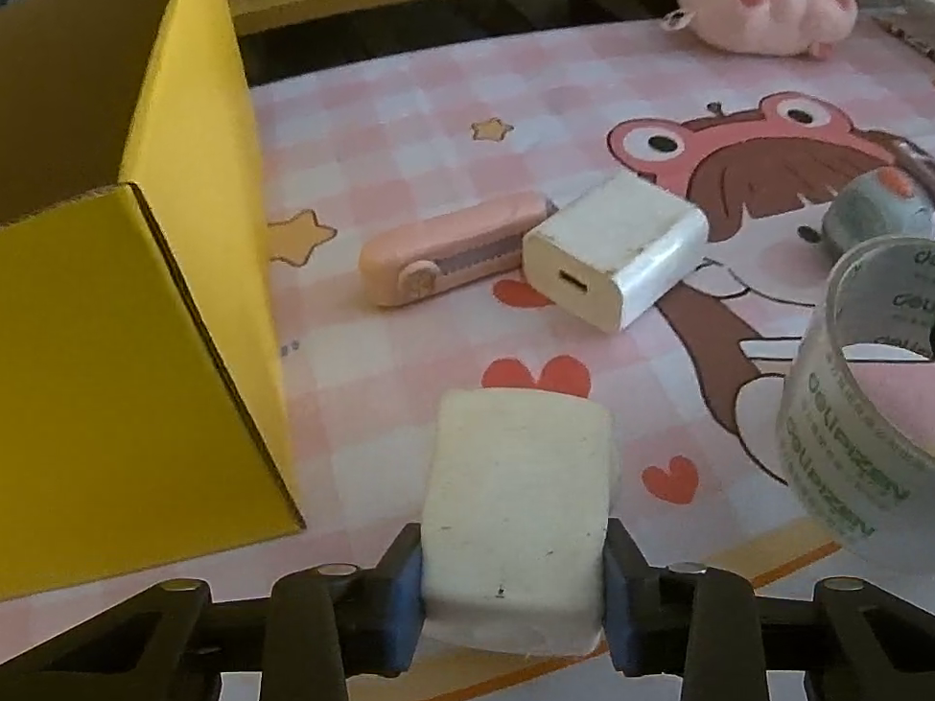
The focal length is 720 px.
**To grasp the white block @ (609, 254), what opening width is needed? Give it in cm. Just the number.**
5.7

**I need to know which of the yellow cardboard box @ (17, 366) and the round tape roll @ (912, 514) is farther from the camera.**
round tape roll

